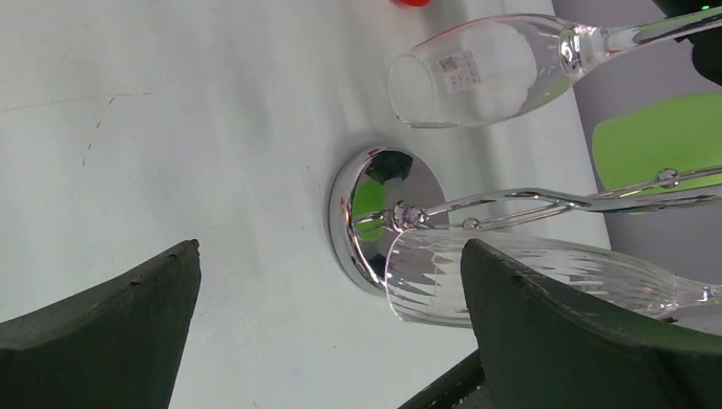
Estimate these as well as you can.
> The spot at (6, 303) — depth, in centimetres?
~23.9 centimetres
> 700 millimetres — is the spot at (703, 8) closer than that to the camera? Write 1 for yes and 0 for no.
1
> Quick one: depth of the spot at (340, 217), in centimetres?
~39.4 centimetres
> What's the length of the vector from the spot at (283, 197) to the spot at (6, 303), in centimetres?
~19.6 centimetres
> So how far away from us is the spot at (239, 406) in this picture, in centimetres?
~32.4 centimetres
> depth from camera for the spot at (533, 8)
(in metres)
~0.725 metres
